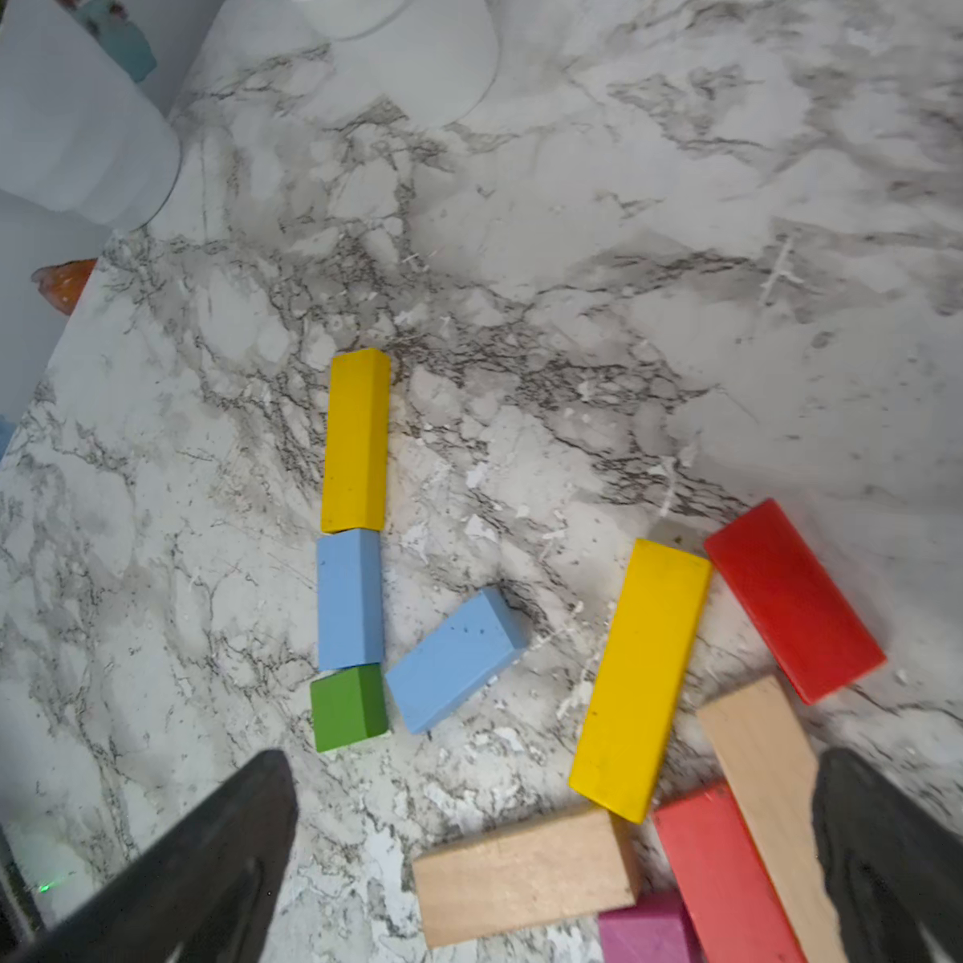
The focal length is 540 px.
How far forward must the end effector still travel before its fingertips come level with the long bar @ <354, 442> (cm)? 19.3 cm.
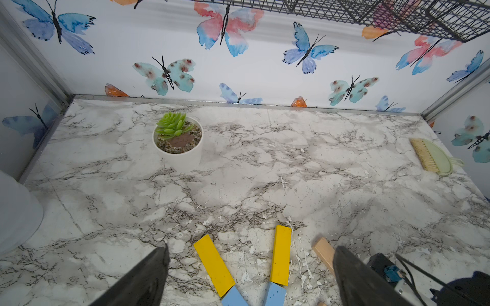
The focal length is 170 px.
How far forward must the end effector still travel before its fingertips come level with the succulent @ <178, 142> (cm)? 23.2 cm.
